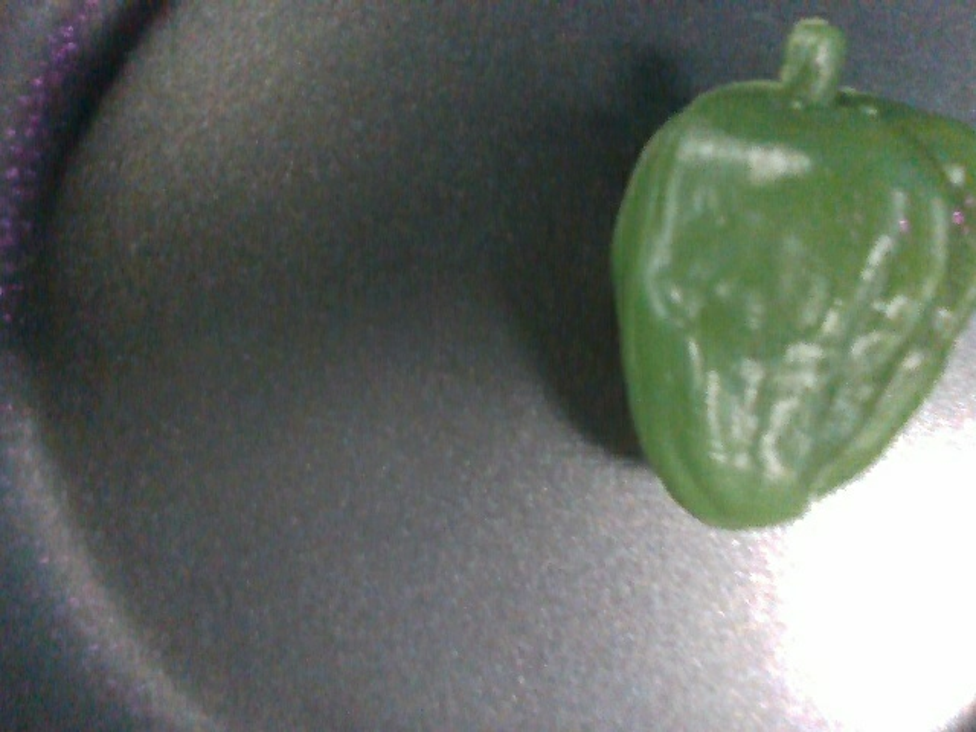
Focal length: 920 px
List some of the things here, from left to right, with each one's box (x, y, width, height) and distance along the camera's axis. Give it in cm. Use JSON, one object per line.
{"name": "dark metal pan", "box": [0, 0, 976, 732], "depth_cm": 15.2}
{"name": "green bell pepper", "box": [612, 20, 364, 508], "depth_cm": 10.7}

